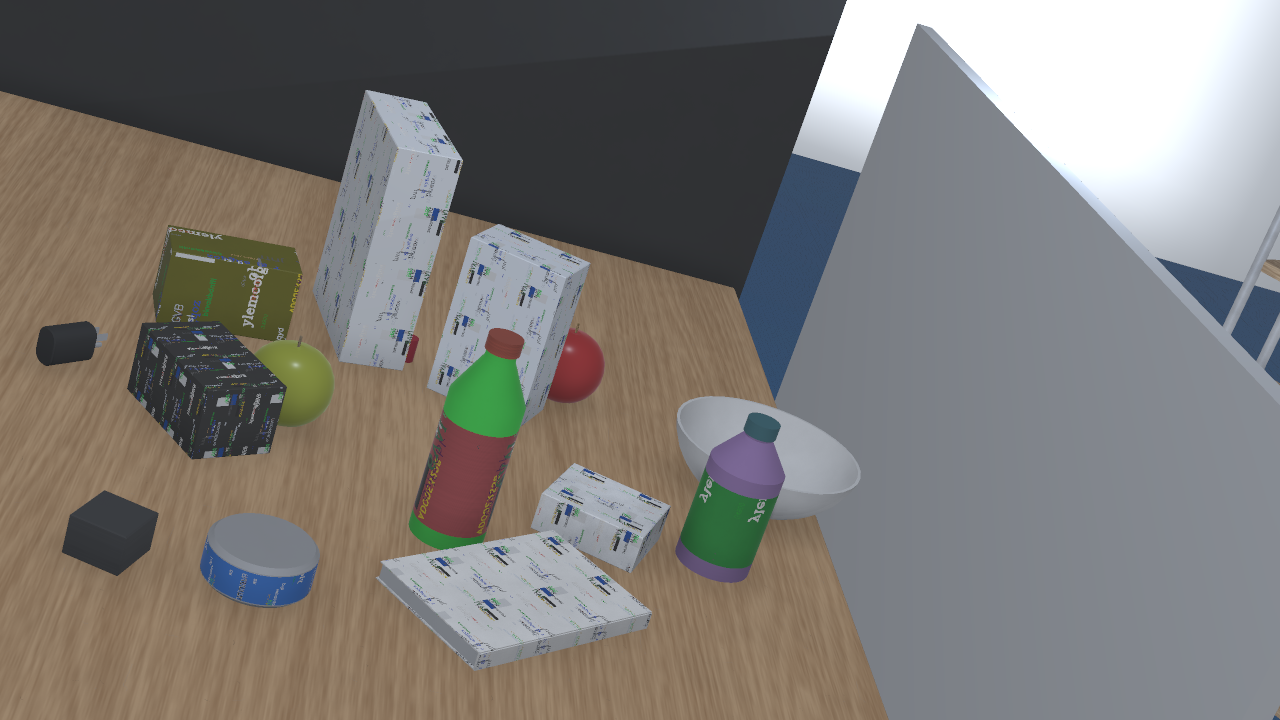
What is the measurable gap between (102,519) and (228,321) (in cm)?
45.2

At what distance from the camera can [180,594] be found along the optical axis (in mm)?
1330

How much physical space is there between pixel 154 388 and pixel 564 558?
1.249 ft

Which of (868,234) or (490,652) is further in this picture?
(868,234)

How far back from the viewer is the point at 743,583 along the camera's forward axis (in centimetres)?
161.9

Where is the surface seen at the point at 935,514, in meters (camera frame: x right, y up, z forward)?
(0.292, -0.153, 1.794)

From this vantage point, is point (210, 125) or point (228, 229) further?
point (210, 125)

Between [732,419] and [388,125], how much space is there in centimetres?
45.3

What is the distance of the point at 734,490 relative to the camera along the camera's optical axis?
5.167 feet

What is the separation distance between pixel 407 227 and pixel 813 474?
473 millimetres

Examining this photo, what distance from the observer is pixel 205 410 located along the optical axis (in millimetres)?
1497

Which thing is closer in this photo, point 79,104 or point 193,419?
point 193,419

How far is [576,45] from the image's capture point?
7.236ft

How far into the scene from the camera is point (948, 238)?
1.953 metres

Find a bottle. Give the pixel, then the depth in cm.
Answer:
(471, 448), 147.1 cm

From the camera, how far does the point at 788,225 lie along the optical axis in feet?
18.024

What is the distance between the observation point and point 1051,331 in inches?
64.42

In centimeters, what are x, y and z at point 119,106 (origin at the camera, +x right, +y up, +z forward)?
(-62.7, 30.6, 218.8)
